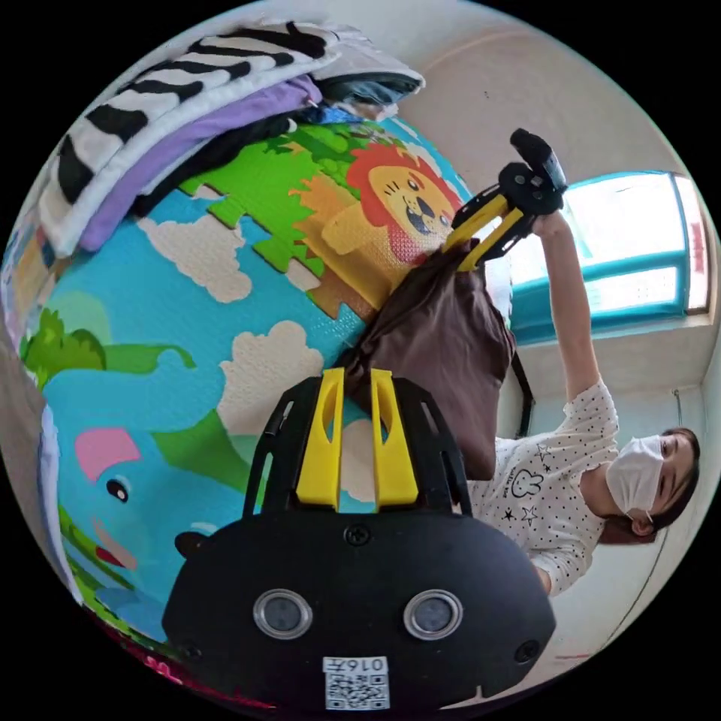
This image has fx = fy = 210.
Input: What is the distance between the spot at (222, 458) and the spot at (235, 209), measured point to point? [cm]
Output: About 33.1 centimetres.
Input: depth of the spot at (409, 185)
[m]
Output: About 0.423 metres.
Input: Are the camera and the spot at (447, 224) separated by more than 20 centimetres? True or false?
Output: True.
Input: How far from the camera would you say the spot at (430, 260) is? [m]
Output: About 0.370 metres.
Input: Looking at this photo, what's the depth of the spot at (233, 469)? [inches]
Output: About 8.1 inches.
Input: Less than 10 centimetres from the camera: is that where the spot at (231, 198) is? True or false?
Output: False.
